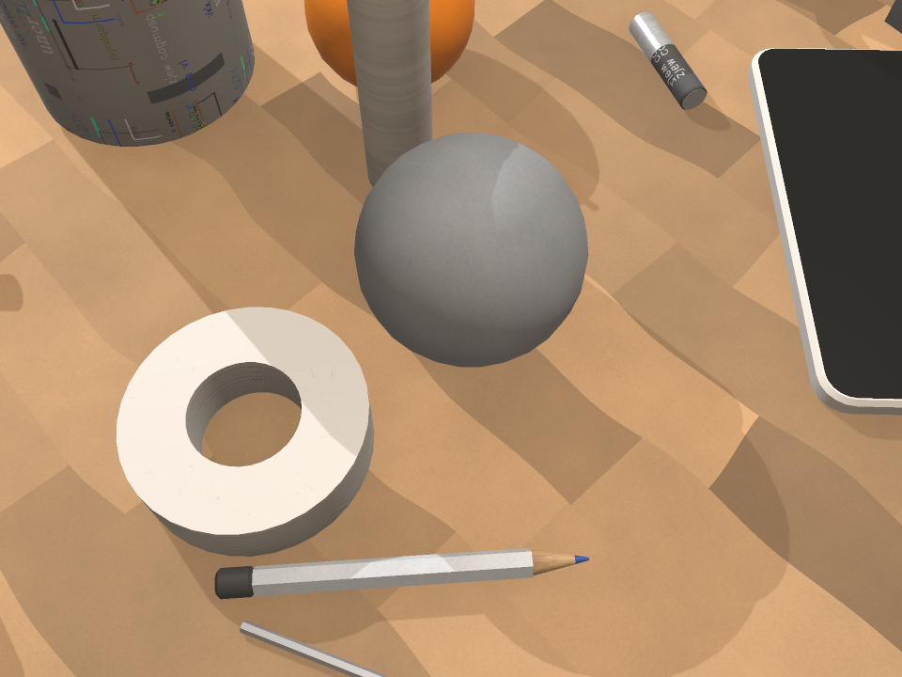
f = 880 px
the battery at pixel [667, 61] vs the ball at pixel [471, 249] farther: The battery
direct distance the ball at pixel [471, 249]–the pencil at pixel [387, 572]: 88 millimeters
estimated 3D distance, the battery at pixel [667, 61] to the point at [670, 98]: 13 millimeters
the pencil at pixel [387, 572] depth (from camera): 234 millimeters
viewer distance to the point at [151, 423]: 243 millimeters
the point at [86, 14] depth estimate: 263 millimeters
